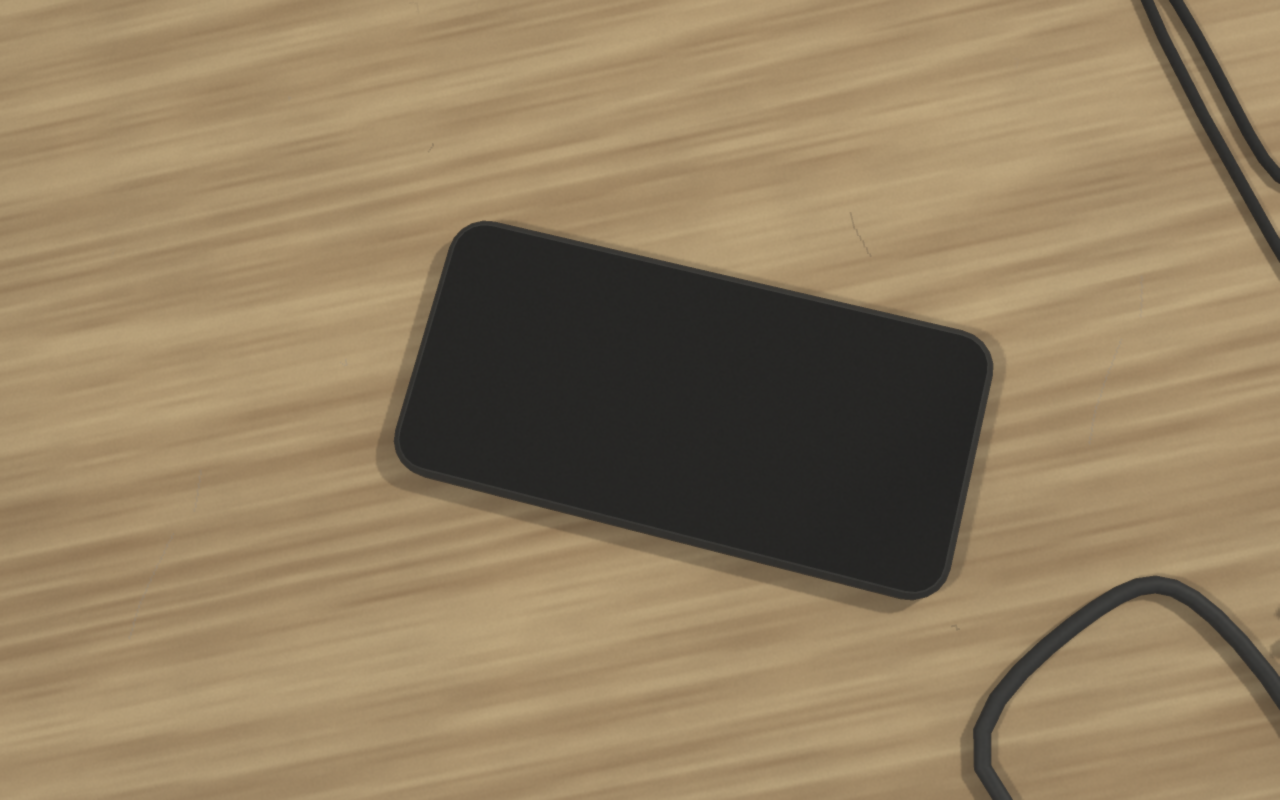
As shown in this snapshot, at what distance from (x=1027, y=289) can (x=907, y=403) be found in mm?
50

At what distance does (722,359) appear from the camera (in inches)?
14.41

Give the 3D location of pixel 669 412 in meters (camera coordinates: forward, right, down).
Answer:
(0.364, 0.008, 0.003)

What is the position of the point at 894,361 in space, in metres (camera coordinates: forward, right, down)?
(0.363, 0.070, -0.011)

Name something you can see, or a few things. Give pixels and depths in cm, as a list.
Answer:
- phone [698,408]: 36.4 cm

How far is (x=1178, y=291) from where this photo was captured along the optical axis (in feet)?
1.213

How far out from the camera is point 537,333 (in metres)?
0.371

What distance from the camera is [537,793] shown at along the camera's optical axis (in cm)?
35.5

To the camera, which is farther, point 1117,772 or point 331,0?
point 331,0

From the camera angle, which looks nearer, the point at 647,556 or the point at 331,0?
the point at 647,556

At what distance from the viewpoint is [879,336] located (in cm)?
36.4

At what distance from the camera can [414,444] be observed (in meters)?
0.367

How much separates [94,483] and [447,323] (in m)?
0.112

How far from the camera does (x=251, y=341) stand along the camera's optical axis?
1.261 ft

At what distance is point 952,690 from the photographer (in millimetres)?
353

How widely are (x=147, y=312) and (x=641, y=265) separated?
14.6 cm

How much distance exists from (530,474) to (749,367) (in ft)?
0.220
